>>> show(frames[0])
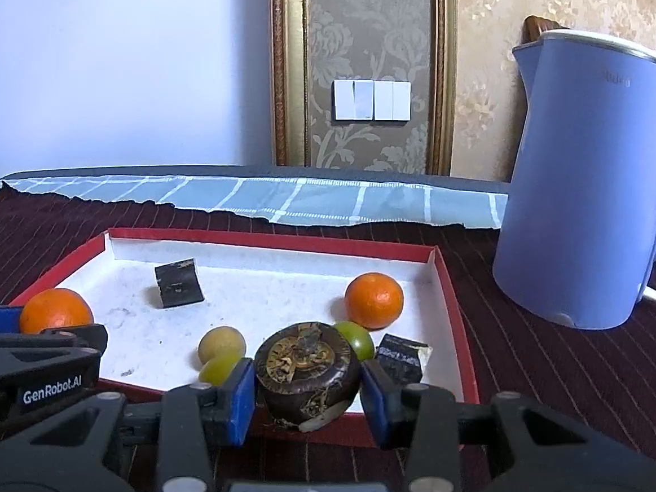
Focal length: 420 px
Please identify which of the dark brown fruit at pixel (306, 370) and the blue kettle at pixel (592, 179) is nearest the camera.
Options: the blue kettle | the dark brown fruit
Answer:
the dark brown fruit
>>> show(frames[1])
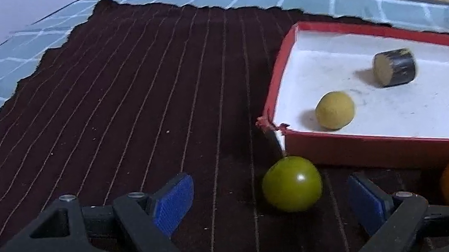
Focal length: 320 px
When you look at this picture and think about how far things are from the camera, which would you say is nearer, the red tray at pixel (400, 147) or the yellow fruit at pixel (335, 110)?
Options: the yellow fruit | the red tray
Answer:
the red tray
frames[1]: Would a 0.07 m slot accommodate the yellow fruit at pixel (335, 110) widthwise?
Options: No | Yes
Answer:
Yes
